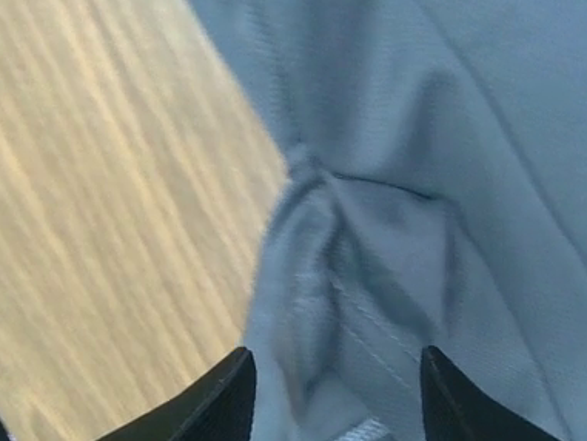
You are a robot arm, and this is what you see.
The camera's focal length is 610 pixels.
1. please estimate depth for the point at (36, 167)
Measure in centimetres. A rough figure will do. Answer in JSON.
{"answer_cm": 20}
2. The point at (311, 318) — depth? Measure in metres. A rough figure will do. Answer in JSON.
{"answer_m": 0.16}
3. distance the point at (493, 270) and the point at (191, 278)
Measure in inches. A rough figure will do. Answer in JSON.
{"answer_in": 4}
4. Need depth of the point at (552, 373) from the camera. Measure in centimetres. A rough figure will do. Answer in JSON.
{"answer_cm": 15}
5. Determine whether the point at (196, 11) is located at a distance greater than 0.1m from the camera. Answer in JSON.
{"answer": true}
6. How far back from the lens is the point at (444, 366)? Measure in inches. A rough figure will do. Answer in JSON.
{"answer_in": 5}
